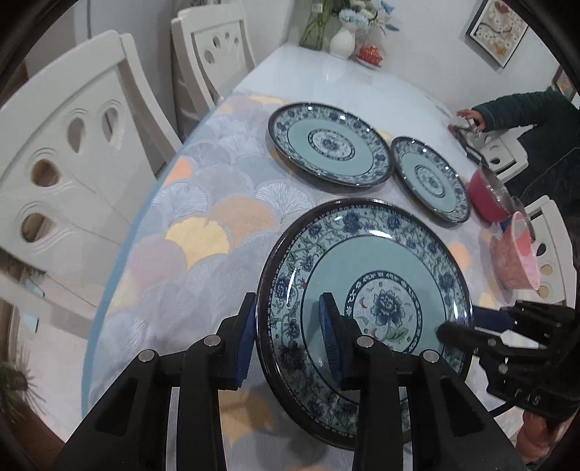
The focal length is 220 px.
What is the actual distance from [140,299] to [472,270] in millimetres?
414

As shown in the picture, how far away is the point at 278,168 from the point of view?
240mm

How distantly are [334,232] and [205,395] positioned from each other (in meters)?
0.141

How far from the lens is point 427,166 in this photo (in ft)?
1.010

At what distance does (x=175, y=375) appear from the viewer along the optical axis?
65mm

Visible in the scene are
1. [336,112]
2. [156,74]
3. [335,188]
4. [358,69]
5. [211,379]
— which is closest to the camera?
[211,379]

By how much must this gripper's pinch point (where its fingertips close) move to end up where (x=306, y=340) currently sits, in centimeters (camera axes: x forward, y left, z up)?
(-0.4, -1.2, -2.5)

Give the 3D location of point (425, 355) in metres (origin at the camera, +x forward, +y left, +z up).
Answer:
(0.066, -0.054, -0.044)

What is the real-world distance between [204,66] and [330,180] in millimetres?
392

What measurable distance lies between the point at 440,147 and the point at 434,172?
0.631 feet

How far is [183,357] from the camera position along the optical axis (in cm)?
6.8

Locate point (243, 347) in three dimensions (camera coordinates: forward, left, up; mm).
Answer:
(85, 18, -44)

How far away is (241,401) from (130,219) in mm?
281

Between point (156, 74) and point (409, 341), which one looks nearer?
point (409, 341)

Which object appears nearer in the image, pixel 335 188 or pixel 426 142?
pixel 335 188

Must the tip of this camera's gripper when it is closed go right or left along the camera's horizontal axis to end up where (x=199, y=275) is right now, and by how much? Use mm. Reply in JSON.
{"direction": "left", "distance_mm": 72}

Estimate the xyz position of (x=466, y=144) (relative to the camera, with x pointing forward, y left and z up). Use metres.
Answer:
(0.487, -0.573, 0.311)

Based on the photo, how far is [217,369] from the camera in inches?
2.67

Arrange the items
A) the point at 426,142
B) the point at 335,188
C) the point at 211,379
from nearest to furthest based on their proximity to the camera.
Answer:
1. the point at 211,379
2. the point at 335,188
3. the point at 426,142

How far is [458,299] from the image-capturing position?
16.4cm

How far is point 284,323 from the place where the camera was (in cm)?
12.5

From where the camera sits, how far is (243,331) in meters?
0.089

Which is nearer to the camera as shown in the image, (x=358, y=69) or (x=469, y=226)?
(x=469, y=226)

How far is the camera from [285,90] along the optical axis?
0.353 metres

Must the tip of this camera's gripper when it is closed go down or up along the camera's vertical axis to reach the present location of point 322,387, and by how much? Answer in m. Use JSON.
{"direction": "down", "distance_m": 0.052}

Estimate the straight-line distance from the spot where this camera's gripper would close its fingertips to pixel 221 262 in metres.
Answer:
0.077
